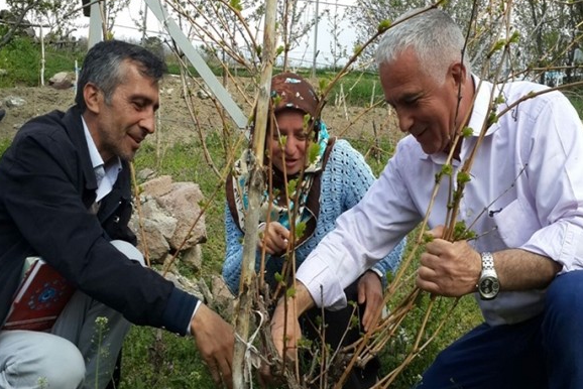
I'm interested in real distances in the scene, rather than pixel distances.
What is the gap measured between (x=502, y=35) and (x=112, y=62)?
4.22 meters

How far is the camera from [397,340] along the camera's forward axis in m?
3.92

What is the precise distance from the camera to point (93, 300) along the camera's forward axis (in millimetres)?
3117

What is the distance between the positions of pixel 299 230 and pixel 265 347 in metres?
0.50

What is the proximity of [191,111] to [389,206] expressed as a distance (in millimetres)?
833

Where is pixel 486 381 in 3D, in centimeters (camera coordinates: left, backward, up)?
(-72, -309, -69)

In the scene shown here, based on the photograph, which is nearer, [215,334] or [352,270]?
[215,334]

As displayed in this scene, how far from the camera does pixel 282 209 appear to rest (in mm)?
3063

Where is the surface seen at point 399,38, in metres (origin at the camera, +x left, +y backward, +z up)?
(-0.33, -2.58, 0.48)

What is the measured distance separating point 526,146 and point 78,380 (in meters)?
1.68

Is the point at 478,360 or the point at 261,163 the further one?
the point at 478,360

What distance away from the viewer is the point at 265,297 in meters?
2.44

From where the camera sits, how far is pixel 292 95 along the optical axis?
10.7ft

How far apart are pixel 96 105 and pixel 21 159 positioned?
38 centimetres

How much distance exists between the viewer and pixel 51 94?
13771 mm

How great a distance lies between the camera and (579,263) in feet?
8.30

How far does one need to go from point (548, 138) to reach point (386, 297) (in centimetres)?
73

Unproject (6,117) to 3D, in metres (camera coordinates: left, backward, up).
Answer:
(4.18, -12.56, 1.13)

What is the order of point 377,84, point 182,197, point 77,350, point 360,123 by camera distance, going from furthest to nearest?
point 377,84 → point 360,123 → point 182,197 → point 77,350

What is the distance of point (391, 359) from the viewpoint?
12.3 ft

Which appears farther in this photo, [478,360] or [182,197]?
[182,197]

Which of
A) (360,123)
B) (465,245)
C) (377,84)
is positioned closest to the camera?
(465,245)

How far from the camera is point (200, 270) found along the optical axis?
5865 mm
